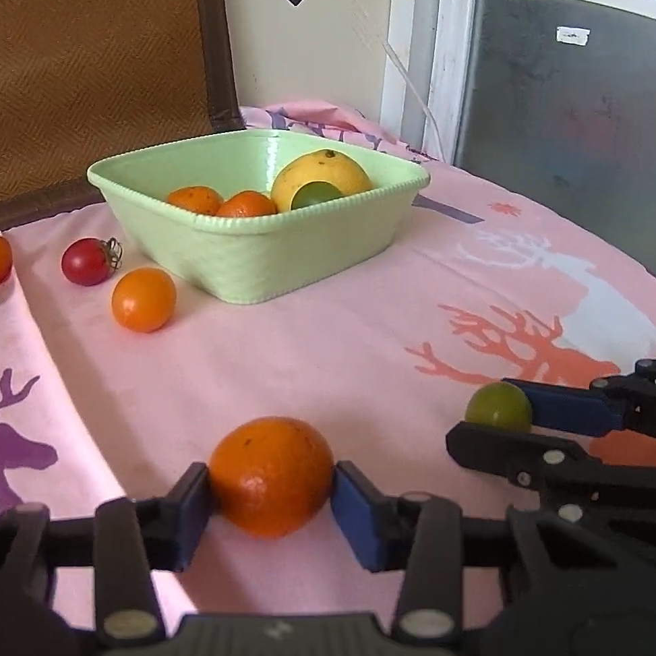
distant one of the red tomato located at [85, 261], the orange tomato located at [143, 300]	The red tomato.
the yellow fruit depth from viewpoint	11in.
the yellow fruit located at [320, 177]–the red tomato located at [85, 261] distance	5in.
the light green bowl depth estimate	10in.
